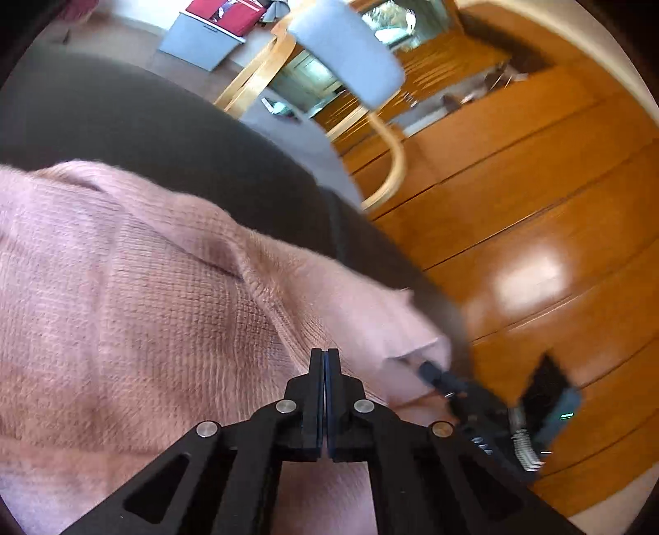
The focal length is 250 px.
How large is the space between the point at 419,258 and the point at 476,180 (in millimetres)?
506

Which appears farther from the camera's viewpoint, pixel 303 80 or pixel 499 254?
pixel 303 80

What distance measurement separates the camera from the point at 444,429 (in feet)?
0.207

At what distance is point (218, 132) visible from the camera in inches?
8.72

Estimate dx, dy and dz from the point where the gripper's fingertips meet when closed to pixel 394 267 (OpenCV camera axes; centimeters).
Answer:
(13.5, -7.3, 34.6)

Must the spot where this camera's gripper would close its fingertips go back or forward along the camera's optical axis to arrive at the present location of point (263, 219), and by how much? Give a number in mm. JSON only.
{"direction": "forward", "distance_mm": 105}

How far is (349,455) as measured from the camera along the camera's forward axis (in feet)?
0.217

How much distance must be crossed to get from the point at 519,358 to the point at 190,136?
122.0 centimetres

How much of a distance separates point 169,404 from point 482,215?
1260mm

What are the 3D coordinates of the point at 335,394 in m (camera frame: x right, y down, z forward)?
(0.004, 0.040, 0.088)

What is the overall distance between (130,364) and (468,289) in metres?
1.174

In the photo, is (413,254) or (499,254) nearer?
(499,254)

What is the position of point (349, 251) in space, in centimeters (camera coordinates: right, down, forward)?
(3.6, -4.9, 35.3)

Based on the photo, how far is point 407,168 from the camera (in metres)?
1.271

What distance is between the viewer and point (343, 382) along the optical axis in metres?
0.096

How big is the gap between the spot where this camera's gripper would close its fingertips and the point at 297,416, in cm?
5.4

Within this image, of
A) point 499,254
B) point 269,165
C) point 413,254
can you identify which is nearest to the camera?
point 269,165

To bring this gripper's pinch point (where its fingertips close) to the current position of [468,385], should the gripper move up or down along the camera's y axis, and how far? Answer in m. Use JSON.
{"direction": "down", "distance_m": 0.066}

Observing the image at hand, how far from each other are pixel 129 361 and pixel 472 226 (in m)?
1.244

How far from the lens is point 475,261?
0.995m

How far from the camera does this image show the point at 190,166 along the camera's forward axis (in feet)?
0.587

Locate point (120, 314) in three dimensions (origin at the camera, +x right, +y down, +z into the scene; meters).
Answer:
(-0.088, 0.012, 0.083)

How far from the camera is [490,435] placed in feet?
0.505

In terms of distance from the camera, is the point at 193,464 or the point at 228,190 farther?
the point at 228,190

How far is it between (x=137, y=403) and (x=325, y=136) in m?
0.932

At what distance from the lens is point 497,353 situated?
0.878m

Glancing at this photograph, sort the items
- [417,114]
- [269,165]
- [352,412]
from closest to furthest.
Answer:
[352,412] → [269,165] → [417,114]
